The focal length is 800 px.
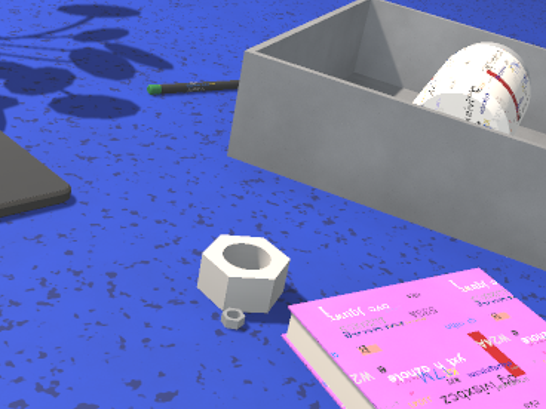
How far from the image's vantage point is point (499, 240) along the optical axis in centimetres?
48.9

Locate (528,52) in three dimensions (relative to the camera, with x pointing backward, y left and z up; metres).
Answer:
(-0.685, -0.224, 0.133)

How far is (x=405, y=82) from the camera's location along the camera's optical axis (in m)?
0.74

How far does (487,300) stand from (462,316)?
0.03 meters

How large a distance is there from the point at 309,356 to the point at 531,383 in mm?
101

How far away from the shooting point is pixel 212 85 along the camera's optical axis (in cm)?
64.7

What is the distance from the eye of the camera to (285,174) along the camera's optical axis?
534 mm

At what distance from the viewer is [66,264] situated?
403 millimetres

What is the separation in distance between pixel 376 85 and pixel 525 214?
0.29 metres

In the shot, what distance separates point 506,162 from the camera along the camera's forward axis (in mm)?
469

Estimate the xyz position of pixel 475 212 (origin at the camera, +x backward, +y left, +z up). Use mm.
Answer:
(-489, -126, -5)

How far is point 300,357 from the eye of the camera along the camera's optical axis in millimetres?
367

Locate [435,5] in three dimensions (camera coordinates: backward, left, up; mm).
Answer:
(-1119, -230, 283)

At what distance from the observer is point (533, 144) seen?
18.10 inches

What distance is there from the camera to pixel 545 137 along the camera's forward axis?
0.70 metres
